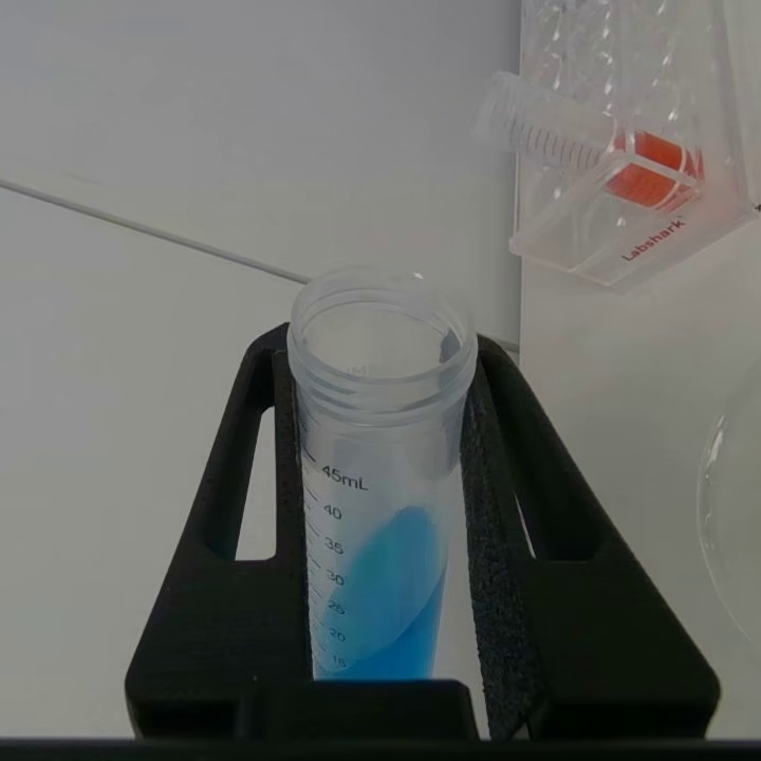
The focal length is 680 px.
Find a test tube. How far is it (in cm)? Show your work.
Location: (536, 123)
Endpoints: (484, 101), (690, 187)
Size in the image = sqrt((690 - 484)^2 + (187 - 101)^2) = 223 px
Physical size: about 9.6 cm
Depth = focal length * physical size / size in the image = 680 * 9.6 / 223 = 29.3 cm
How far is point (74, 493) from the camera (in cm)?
33.1
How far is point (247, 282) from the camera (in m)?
0.400
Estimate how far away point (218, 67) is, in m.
0.433
